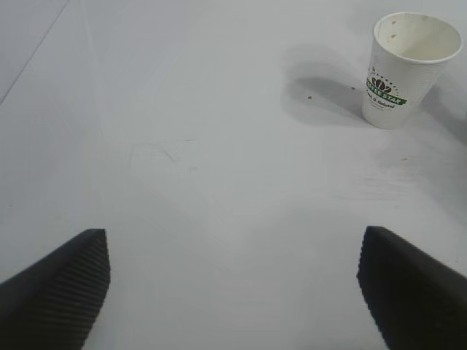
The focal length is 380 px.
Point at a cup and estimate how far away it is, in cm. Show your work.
Location: (414, 44)
Edge pixels: (373, 45), (430, 88)
Apparent size = √((430 − 373)² + (88 − 45)²) = 71 px
Actual size ≈ 7.7 cm
Distance = focal length × actual size ÷ apparent size = 380 × 7.7 ÷ 71 = 41.2 cm
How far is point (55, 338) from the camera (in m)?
0.09
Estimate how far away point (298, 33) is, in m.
0.57
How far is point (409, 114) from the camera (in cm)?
47.4
